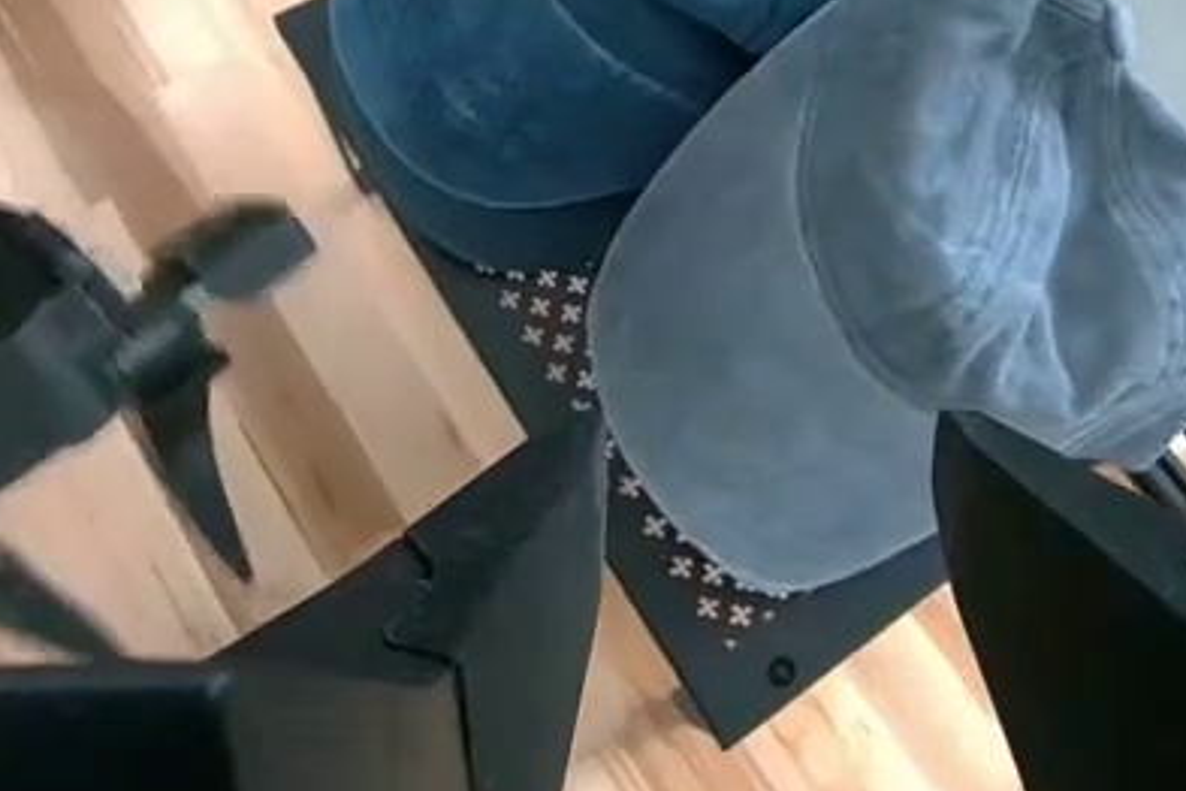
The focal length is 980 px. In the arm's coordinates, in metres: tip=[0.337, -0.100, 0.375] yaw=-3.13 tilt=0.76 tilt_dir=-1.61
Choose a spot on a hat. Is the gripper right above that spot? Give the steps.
Hat: pixel (937, 230)
Where the gripper would land: (687, 607)
Offset right in the image: about 0.059 m
Offset up in the image: about 0.085 m
Image right, in the arm's axes = (cos(yaw), sin(yaw)) = (cos(-3.13), sin(-3.13)) = (-1.000, -0.012)
Image up, in the arm's axes = (-sin(yaw), cos(yaw)) = (0.012, -1.000)
Move = offset right * image right + offset up * image up = 0.059 * (-1.000, -0.012) + 0.085 * (0.012, -1.000) = (-0.058, -0.086) m
Target = tip + move = (0.337, -0.100) + (-0.058, -0.086) = (0.279, -0.186) m
Distance to move = sqrt((-0.058)^2 + (-0.086)^2) = 0.104 m
Lined up (within 0.02 m)? 0.104 >= 0.02, so no
